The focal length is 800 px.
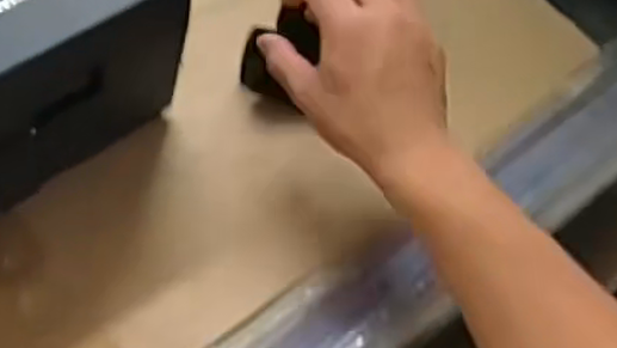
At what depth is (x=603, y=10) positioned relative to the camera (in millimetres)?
750

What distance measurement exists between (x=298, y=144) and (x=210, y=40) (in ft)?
0.347

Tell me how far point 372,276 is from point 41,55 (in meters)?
0.246

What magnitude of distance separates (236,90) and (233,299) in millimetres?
155

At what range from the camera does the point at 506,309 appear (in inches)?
17.22

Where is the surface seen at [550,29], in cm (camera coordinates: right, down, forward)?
(17.8, -11.0, 64.6)

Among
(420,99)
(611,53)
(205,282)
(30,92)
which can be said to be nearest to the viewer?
(30,92)

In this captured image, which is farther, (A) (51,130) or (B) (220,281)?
(B) (220,281)

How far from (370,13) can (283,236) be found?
0.543 feet

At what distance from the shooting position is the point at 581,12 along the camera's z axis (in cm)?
76.6

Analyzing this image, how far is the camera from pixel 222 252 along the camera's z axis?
540 mm

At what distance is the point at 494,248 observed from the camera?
0.439m

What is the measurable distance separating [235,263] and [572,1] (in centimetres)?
42.0

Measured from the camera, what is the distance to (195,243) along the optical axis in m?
0.540

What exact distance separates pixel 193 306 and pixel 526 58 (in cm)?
30.7

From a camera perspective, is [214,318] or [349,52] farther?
[214,318]

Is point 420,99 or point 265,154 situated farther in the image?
point 265,154

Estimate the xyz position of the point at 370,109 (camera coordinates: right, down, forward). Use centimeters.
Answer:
(3.3, -3.6, 45.6)

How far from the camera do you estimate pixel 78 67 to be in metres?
0.434

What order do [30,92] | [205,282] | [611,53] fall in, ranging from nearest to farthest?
[30,92] < [205,282] < [611,53]

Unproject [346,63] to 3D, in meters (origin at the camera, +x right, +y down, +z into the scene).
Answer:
(0.020, -0.061, 0.458)

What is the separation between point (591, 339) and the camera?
0.426 metres

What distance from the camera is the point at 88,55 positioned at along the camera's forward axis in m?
0.433
